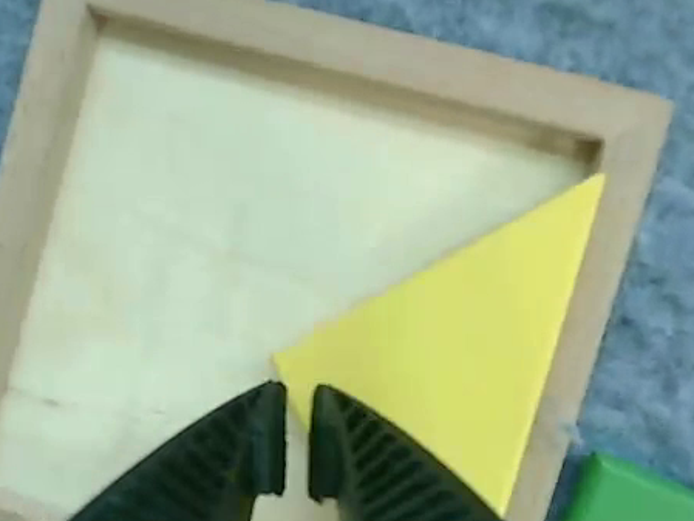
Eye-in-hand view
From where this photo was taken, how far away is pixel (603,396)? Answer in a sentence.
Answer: Relative to the camera, pixel (603,396) sits at a depth of 5.2 in.
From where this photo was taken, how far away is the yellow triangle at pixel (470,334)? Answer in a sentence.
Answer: Relative to the camera, the yellow triangle at pixel (470,334) sits at a depth of 5.0 in.
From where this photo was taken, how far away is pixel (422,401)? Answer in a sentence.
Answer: Relative to the camera, pixel (422,401) sits at a depth of 5.0 in.
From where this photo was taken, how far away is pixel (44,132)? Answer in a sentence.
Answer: Relative to the camera, pixel (44,132) sits at a depth of 5.4 in.
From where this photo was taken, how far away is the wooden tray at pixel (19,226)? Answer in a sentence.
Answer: Relative to the camera, the wooden tray at pixel (19,226) sits at a depth of 5.4 in.
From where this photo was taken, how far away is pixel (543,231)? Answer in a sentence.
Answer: Relative to the camera, pixel (543,231) sits at a depth of 4.9 in.
